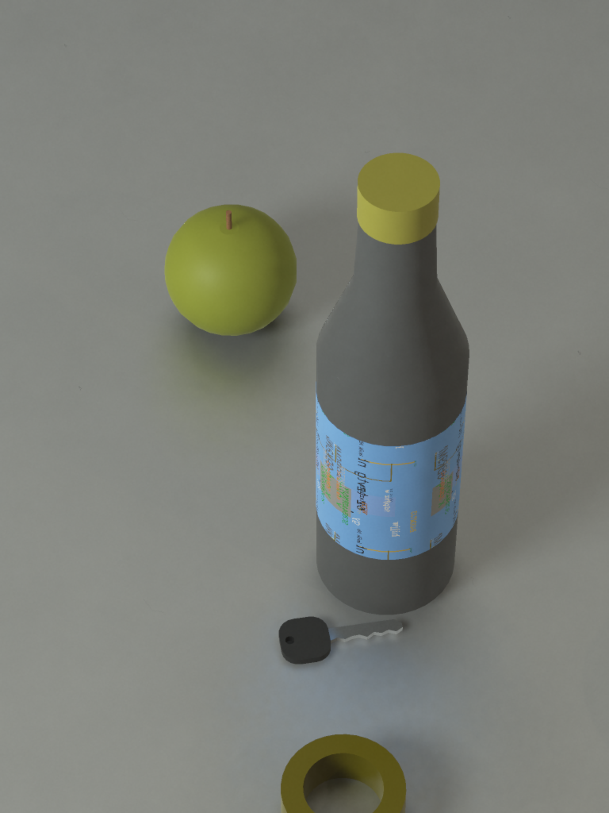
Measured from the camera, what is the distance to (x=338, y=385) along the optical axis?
974 millimetres

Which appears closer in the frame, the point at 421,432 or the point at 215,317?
the point at 421,432

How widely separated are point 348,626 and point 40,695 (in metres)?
0.13

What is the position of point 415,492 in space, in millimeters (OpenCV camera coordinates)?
(44, 34, 1013)

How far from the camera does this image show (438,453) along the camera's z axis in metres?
1.00

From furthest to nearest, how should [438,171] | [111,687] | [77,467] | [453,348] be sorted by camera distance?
[438,171]
[77,467]
[111,687]
[453,348]

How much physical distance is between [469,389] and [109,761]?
251mm

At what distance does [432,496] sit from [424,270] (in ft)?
0.40

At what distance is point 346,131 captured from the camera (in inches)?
49.68

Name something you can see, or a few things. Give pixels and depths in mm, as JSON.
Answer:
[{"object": "bottle", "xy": [390, 403], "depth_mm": 968}]

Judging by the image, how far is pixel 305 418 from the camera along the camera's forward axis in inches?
45.08

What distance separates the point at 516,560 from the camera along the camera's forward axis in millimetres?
1094

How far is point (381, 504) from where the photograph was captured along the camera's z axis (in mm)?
1016

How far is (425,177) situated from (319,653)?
237mm

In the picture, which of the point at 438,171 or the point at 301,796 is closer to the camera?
the point at 301,796

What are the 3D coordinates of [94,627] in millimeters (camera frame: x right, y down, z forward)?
(-89, 94, 1073)

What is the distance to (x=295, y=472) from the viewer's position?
1.12 metres

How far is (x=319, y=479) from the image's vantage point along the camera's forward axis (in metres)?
1.04
